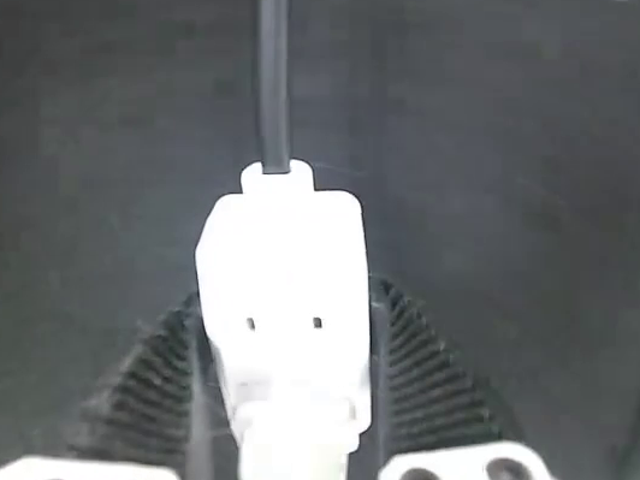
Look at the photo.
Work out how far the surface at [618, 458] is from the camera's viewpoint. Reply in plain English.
It's roughly 0.18 m from the lens.

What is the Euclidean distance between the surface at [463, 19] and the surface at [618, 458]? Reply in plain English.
I'd say 0.14 m.

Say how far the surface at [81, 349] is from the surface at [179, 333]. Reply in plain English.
Best guess: 0.06 m.

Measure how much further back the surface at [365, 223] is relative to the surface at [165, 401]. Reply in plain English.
0.05 m farther.

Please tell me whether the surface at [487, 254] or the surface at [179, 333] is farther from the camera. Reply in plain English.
The surface at [487, 254] is farther.

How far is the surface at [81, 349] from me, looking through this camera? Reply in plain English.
It's roughly 0.15 m from the lens.

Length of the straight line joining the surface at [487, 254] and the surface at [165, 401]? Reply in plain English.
Somewhere around 0.09 m.

